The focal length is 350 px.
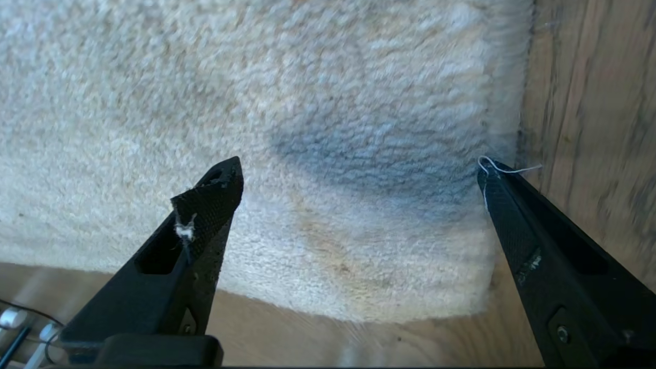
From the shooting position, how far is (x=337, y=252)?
208 millimetres

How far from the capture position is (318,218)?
0.637 ft

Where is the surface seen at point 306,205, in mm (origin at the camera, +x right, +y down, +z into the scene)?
(-12, 11, 188)

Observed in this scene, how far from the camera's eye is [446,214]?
171 millimetres

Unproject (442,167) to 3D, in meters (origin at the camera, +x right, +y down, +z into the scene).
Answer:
(0.052, -0.007, 0.155)

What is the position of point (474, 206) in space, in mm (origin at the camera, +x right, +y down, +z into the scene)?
(69, 10, 163)

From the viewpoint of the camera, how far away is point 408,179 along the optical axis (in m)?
0.165

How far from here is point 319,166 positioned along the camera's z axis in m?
0.168

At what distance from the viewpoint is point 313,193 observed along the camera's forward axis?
0.598 ft

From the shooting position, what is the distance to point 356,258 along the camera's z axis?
20.7 cm

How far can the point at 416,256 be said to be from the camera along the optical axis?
192 mm

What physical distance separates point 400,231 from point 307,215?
5.2 cm

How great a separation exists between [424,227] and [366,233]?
0.105ft

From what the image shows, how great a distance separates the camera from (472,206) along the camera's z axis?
163mm
